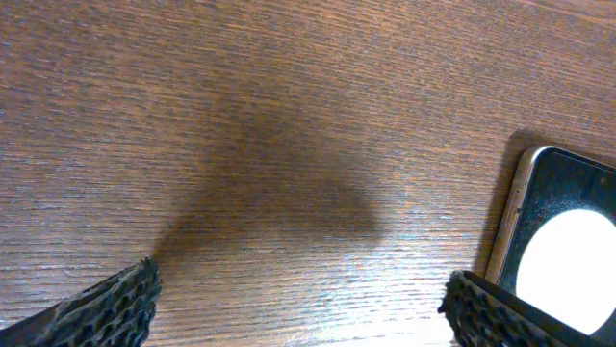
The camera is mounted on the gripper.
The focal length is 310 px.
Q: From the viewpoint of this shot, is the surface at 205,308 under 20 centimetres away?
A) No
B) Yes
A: B
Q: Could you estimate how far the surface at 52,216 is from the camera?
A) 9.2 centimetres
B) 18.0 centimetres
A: A
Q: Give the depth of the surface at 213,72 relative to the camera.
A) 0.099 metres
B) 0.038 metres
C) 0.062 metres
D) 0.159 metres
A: A
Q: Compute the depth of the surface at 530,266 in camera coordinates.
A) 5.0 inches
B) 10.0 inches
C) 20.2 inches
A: A
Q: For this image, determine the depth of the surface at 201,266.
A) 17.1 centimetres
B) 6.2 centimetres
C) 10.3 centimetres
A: C
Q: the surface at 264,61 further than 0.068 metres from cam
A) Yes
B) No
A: A
